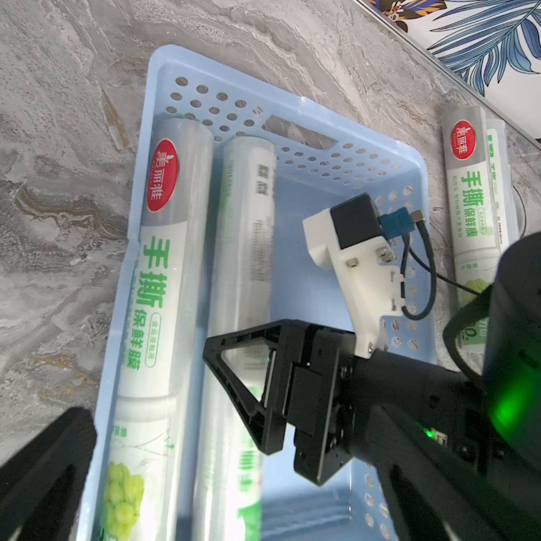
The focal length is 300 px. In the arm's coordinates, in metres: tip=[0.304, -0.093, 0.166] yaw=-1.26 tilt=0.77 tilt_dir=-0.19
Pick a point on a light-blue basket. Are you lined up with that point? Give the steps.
Light-blue basket: pixel (360, 162)
Spot straight below the gripper: (161, 372)
Error right in the picture ≈ 0.175 m
Error up in the picture ≈ 0.161 m
Picture right, in the arm's axes = (cos(yaw), sin(yaw)) = (cos(-1.26), sin(-1.26)) = (0.306, -0.952)
Picture up, in the arm's axes = (-sin(yaw), cos(yaw)) = (0.952, 0.306)
Move = error right * picture right + error up * picture up = 0.175 * (0.306, -0.952) + 0.161 * (0.952, 0.306) = (0.207, -0.117) m
New position = tip + move = (0.304, -0.093) + (0.207, -0.117) = (0.511, -0.210) m
Distance to move = sqrt(0.207^2 + (-0.117)^2) = 0.238 m
Lined up (within 0.02 m)? 0.238 >= 0.02, so no
